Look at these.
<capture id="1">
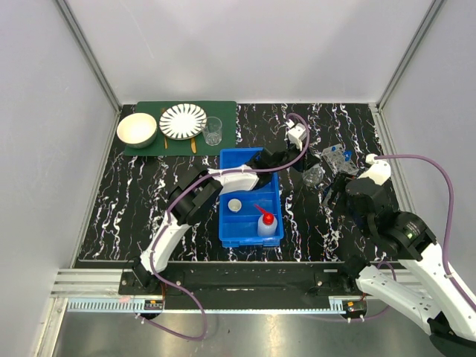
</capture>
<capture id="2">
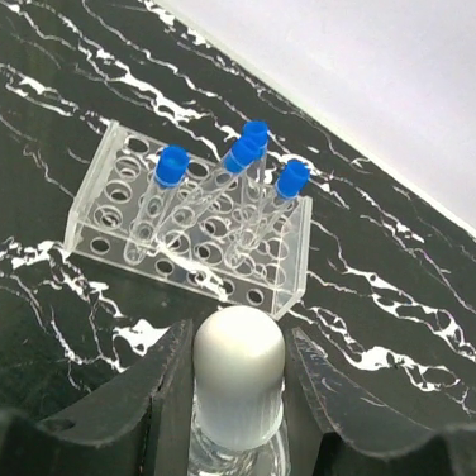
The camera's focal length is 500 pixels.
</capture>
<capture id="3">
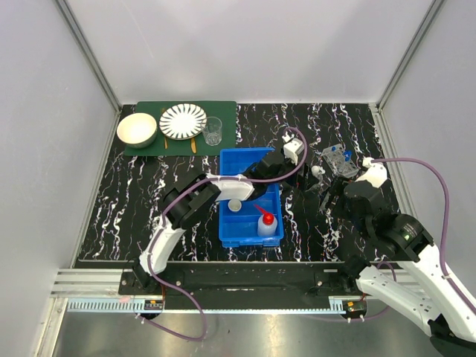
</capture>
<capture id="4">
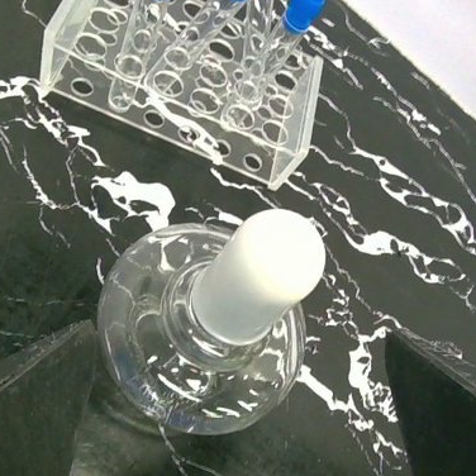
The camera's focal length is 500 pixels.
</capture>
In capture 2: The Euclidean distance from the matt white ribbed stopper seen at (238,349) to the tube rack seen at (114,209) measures sixteen centimetres.
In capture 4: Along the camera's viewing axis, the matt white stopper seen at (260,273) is thirteen centimetres out.
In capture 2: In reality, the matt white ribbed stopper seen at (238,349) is two centimetres wide.
